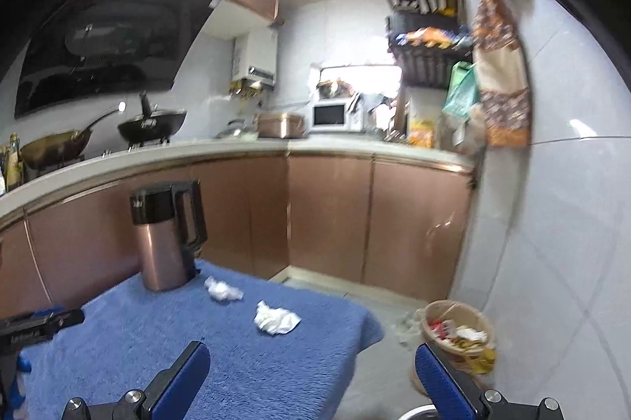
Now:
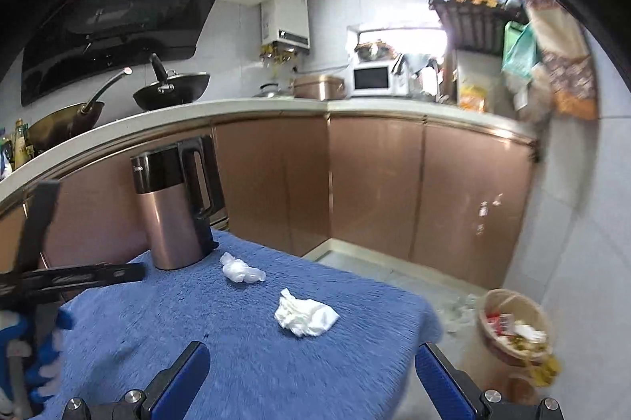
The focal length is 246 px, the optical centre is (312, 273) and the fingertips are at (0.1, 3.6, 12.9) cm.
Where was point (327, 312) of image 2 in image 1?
[292, 317]
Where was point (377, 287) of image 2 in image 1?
[329, 299]
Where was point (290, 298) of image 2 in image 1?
[265, 308]
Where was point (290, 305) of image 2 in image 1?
[265, 313]
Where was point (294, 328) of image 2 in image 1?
[269, 329]
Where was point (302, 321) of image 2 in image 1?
[274, 323]
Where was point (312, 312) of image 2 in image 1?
[281, 317]
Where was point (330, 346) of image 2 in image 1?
[295, 340]
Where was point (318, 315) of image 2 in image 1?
[286, 319]
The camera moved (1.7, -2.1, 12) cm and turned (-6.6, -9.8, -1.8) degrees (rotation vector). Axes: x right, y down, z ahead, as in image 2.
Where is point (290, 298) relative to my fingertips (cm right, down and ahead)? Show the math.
Same point in image 1: (265, 308)
Lens distortion: small
Without the rotation = (265, 308) rotated by (6.6, 9.8, 1.8) degrees = (307, 278)
Parallax in y = 278 − 298 = -20 px
Pixels from centre = 278 − 273 = 5 px
Depth = (focal length × move down − pixels from centre × move ahead) / parallax = (246 × (-2.1) − 5 × 12) / (-20) = (-516.6 − 60) / (-20) = -576.6 / (-20) = 28.8 cm
Right of the camera = (x − centre x) × depth / focal length = (290 − 312) × 28.8 / 246 = -2.6 cm
Down from the camera = (y − centre y) × depth / focal length = (298 − 273) × 28.8 / 246 = 2.9 cm
From the fingertips = (right, down, depth) − fingertips = (-2.6, 2.9, 28.8) − (0.1, 3.6, 12.9) = (-2.7, -0.7, 15.9) cm
Would closing now pinch that exact spot? no
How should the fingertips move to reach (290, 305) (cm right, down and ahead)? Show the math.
Same point in image 1: (265, 313)
Lens distortion: small
Without the rotation = (265, 313) rotated by (6.6, 9.8, 1.8) degrees = (307, 283)
Parallax in y = 283 − 305 = -22 px
Pixels from centre = 283 − 273 = 10 px
Depth = (focal length × move down − pixels from centre × move ahead) / parallax = (246 × (-2.1) − 10 × 12) / (-22) = (-516.6 − 120) / (-22) = -636.6 / (-22) = 28.9 cm
Right of the camera = (x − centre x) × depth / focal length = (290 − 312) × 28.9 / 246 = -2.6 cm
Down from the camera = (y − centre y) × depth / focal length = (305 − 273) × 28.9 / 246 = 3.8 cm
From the fingertips = (right, down, depth) − fingertips = (-2.6, 3.8, 28.9) − (0.1, 3.6, 12.9) = (-2.7, 0.2, 16.0) cm
Would closing now pinch that exact spot? no
